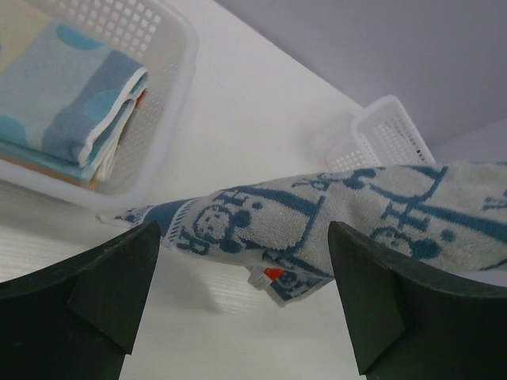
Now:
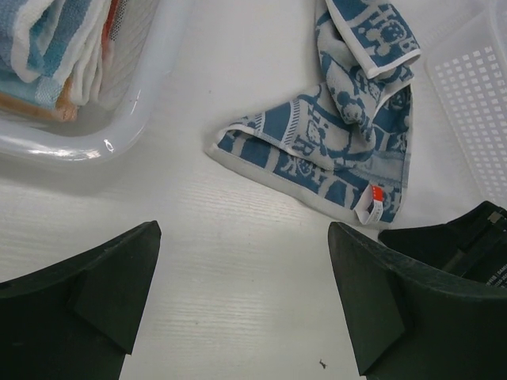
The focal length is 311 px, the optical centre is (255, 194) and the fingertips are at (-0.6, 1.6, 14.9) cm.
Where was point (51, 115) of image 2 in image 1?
[84, 185]
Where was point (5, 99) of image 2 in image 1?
[59, 176]
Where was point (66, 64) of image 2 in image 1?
[99, 158]
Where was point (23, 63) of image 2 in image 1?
[85, 157]
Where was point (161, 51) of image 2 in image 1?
[157, 153]
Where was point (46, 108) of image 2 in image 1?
[83, 181]
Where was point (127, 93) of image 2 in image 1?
[132, 176]
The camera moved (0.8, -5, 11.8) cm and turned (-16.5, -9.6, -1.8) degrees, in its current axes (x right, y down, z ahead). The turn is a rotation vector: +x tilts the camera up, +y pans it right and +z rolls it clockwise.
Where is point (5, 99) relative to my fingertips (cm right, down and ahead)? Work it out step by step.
Match in image 1: (59, 176)
Lens distortion: small
Without the rotation = (59, 176) rotated by (16.5, 9.6, 1.8) degrees = (118, 82)
Parallax in x = 118 - 5 = 113 px
Pixels from centre = 118 - 255 = -137 px
Depth = (focal length * move right - pixels from centre * move ahead) / parallax = (311 * 0.8 - (-137) * 11.8) / 113 = (248.8 - (-1616.6)) / 113 = 1865.4 / 113 = 16.5 cm
Right of the camera = (x - centre x) * depth / focal length = (5 - 255) * 16.5 / 311 = -13.3 cm
Down from the camera = (y - centre y) * depth / focal length = (99 - 194) * 16.5 / 311 = -5.0 cm
From the fingertips = (right, down, depth) - fingertips = (-13.3, -5.0, 16.5) - (-0.6, 1.6, 14.9) = (-12.7, -6.6, 1.6) cm
Would the fingertips close on that exact spot? no
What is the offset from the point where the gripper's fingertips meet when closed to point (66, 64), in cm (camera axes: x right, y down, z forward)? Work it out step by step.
Match in image 1: (99, 158)
Lens distortion: small
Without the rotation = (99, 158) rotated by (16.5, 9.6, 1.8) degrees = (153, 63)
Parallax in x = 153 - 66 = 87 px
Pixels from centre = 153 - 255 = -102 px
Depth = (focal length * move right - pixels from centre * move ahead) / parallax = (311 * 0.8 - (-102) * 11.8) / 87 = (248.8 - (-1203.6)) / 87 = 1452.4 / 87 = 16.7 cm
Right of the camera ≈ -10.3 cm
Down from the camera ≈ -7.1 cm
From the fingertips = (right, down, depth) - fingertips = (-10.3, -7.1, 16.7) - (-0.6, 1.6, 14.9) = (-9.7, -8.7, 1.8) cm
Would the fingertips close on that exact spot? no
